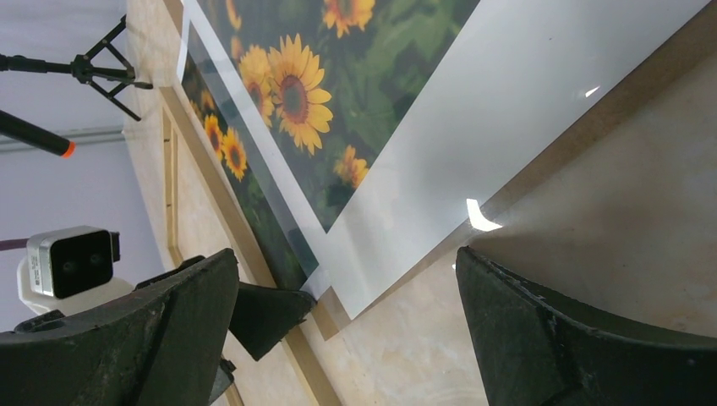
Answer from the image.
the brown board at (561, 152) distance from viewpoint: 11.2 cm
the surface at (414, 77) camera range: 14.9 cm
less depth (the surface at (544, 148) vs the surface at (410, 269)): the surface at (544, 148)
closer: the surface at (314, 26) or the surface at (245, 114): the surface at (314, 26)
the surface at (539, 128) camera range: 11.5 cm
distance from camera to the surface at (476, 59): 12.6 cm
